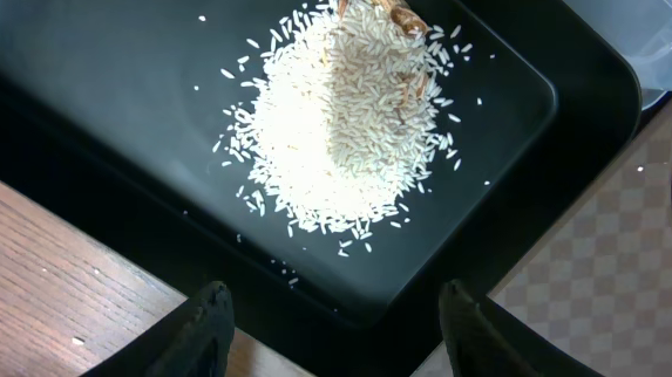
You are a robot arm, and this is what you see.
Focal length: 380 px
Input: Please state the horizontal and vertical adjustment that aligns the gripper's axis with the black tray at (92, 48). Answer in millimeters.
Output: 114 mm left; 44 mm up.
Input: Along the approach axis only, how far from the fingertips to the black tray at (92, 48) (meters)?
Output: 0.114 m.
